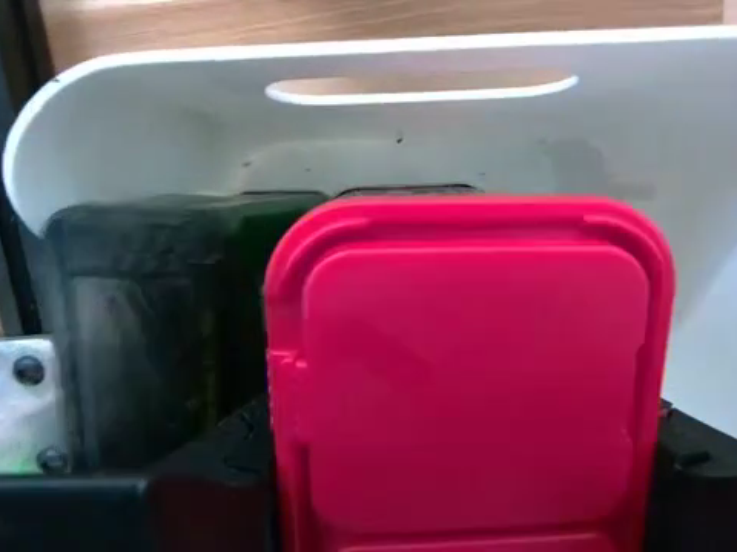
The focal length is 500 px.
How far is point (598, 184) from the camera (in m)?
0.15
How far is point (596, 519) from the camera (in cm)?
6.5
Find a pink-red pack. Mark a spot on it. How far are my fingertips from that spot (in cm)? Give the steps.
Where the fingertips would meet: at (437, 367), depth ≈ 11.0 cm
Pink-red pack: at (470, 307), depth ≈ 6.0 cm
Forward = object depth - fingertip depth = 6.0 - 11.0 = -5.0 cm
Right of the fingertips ≈ -0.1 cm
Down from the fingertips ≈ -1.6 cm
Distance = sqrt(forward^2 + right^2 + down^2) = sqrt((-5.0)^2 + (-0.1)^2 + (-1.6)^2) = 5.3 cm
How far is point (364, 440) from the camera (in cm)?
6.3
